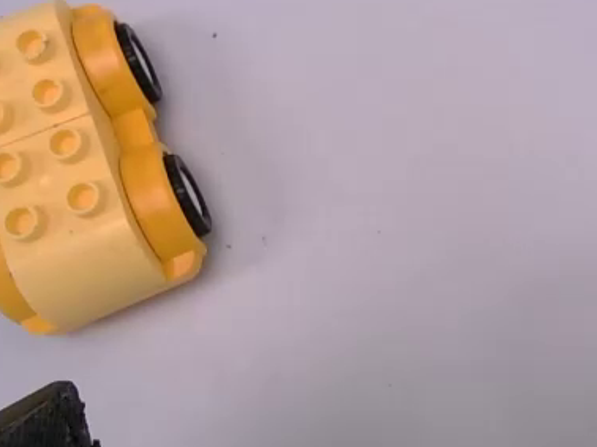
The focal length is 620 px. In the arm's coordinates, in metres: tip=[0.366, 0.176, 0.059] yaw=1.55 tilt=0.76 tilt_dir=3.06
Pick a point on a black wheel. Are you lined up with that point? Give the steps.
Black wheel: at (135, 52)
Spot straight below the gripper: (374, 400)
Error right in the picture ≈ -0.072 m
Error up in the picture ≈ 0.102 m
Picture right, in the arm's axes = (cos(yaw), sin(yaw)) = (cos(1.55), sin(1.55)) = (0.021, 1.000)
Picture up, in the arm's axes = (-sin(yaw), cos(yaw)) = (-1.000, 0.021)
Move = error right × picture right + error up × picture up = -0.072 × (0.021, 1.000) + 0.102 × (-1.000, 0.021) = (-0.104, -0.070) m
New position = tip + move = (0.366, 0.176) + (-0.104, -0.070) = (0.262, 0.106) m
Length of the move = √((-0.104)² + (-0.070)²) = 0.125 m
Lined up (within 0.02 m)? 0.125 ≥ 0.02, so no
